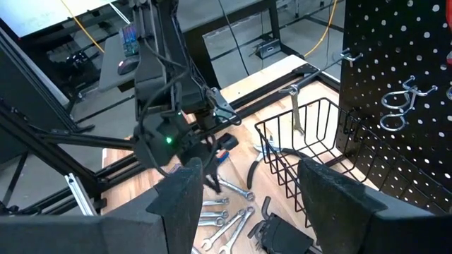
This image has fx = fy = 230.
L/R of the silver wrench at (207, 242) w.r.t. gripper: Left.
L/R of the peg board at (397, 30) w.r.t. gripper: Right.
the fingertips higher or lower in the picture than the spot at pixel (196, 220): Higher.
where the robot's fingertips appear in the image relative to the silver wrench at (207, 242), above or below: Above.
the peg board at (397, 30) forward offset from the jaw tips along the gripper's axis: 18.1 centimetres.
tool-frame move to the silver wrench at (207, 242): Left 5.6 centimetres, down 32.2 centimetres, forward 25.3 centimetres.
